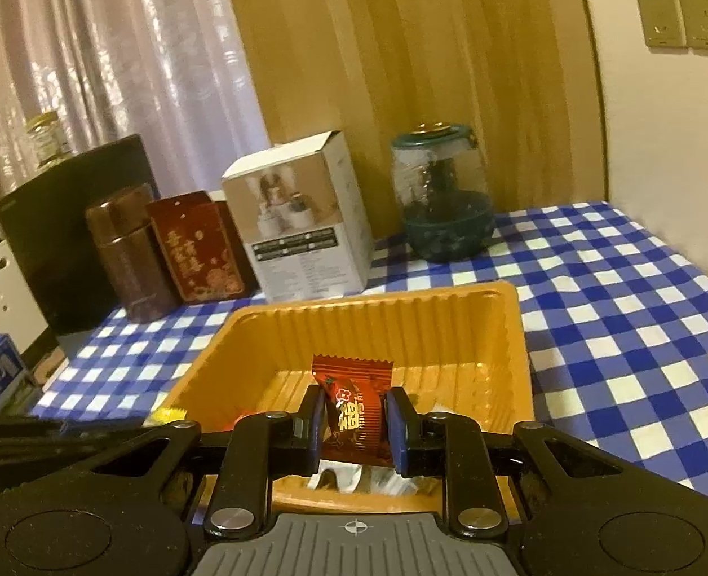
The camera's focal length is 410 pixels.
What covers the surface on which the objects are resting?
The objects are resting on a blue and white checkered cloth.
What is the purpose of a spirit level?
Checking whether a surface is level
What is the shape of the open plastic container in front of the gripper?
Rectangular with rounded corners
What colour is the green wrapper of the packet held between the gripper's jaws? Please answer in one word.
Red
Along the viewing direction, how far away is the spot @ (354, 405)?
about 13.4cm
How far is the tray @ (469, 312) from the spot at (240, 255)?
about 35.5cm
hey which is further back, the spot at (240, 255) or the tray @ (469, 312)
the spot at (240, 255)
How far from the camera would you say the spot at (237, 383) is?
about 37.4cm
